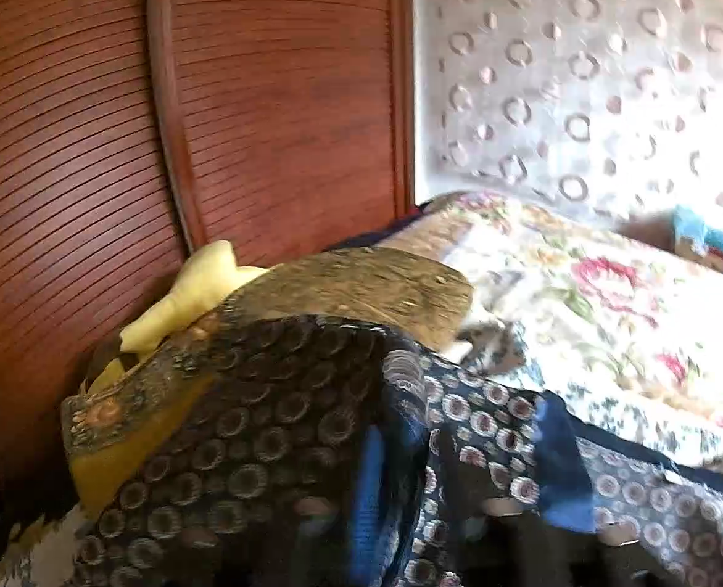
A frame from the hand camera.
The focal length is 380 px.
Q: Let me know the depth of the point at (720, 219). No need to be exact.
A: 113 centimeters
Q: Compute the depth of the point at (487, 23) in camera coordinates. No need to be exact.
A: 144 centimeters
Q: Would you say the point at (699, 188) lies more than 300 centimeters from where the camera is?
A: no
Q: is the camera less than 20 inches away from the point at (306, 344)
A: yes
